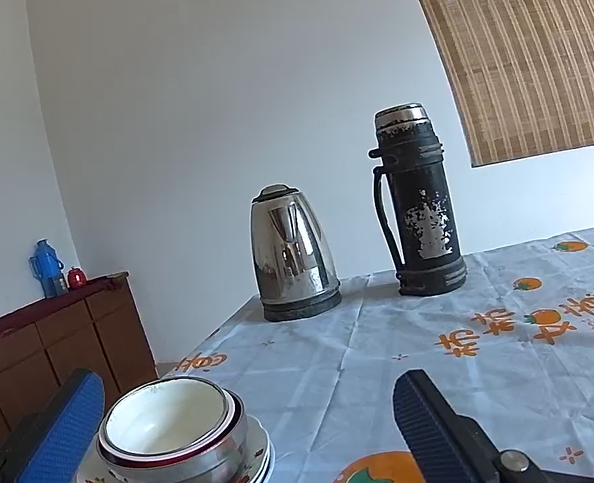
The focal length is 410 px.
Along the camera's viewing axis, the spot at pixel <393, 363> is 49 centimeters out.
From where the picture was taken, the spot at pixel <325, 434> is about 38 centimeters away.
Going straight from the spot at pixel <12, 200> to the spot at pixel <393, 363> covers 263 centimeters.
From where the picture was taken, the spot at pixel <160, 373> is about 261 centimeters away.
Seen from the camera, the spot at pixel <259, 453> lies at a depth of 30 centimeters.
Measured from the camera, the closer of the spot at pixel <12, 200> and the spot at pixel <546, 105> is the spot at pixel <546, 105>.
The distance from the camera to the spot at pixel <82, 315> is 209 centimeters.
